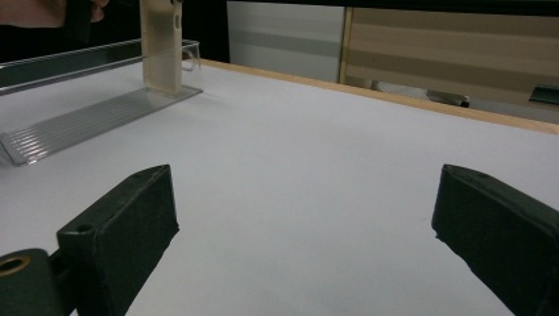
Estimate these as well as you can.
Operator: Tell me if the phone case at (161, 45) is beyond 90 cm from the camera. Yes or no?
Robot: no
Operator: Of pixel (133, 238) and pixel (17, 200), which has the smaller depth?
Robot: pixel (133, 238)
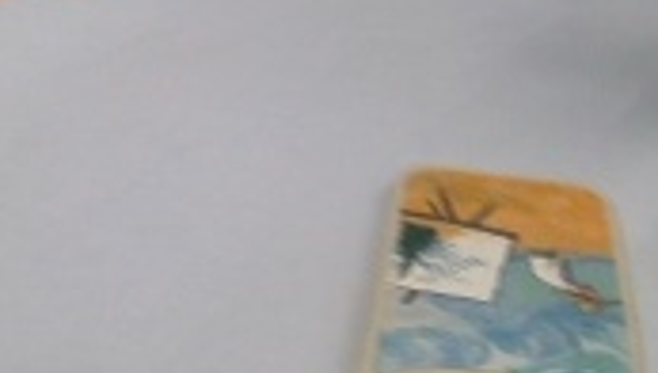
Operator: Tell me if pixel (77, 260) is beyond 60 cm from the camera. Yes or no?
Robot: no
Operator: Of pixel (237, 58) and pixel (161, 138), which has the smaller depth?
Robot: pixel (161, 138)
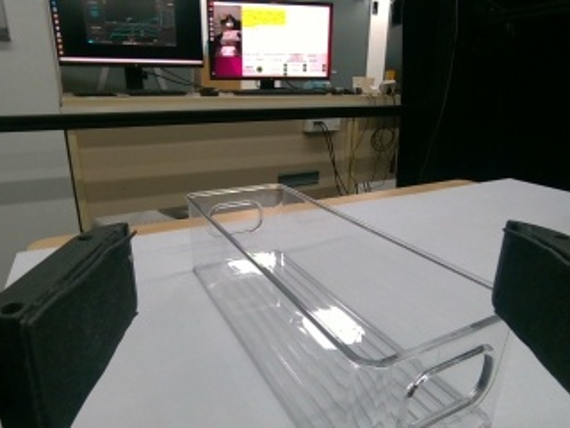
Operator: Tell me if pixel (50, 68) is beyond 60 cm from the camera. Yes or no?
Robot: yes
Operator: Of the bin at (339, 304) and pixel (285, 220), which has the smaller depth?
Robot: the bin at (339, 304)
